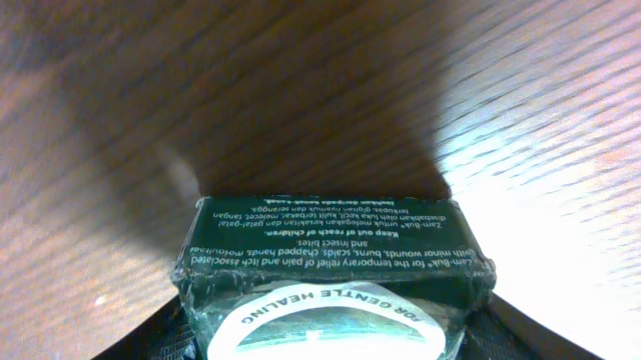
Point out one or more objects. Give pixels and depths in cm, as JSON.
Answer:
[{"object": "round white-and-teal label", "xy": [326, 325], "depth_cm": 6.5}]

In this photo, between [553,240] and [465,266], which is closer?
[465,266]

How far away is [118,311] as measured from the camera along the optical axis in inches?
4.23

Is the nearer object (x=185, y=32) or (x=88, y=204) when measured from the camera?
(x=185, y=32)

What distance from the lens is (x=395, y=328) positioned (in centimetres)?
6.5

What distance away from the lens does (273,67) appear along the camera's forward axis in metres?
0.065

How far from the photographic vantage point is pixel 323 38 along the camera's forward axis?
0.202 feet

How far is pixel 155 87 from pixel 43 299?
8.8cm

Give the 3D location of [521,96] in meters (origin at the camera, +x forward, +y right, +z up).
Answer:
(0.068, 0.043, 0.017)

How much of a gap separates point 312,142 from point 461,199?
41 mm

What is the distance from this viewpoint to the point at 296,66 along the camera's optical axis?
2.54 inches

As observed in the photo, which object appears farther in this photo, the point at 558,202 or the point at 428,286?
the point at 558,202

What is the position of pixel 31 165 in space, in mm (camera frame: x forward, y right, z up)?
(76, -68, 3)

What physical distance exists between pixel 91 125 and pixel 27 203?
0.107 feet

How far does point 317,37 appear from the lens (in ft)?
0.202

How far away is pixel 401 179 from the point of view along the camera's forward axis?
7.9 cm

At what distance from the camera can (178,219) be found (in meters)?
0.086
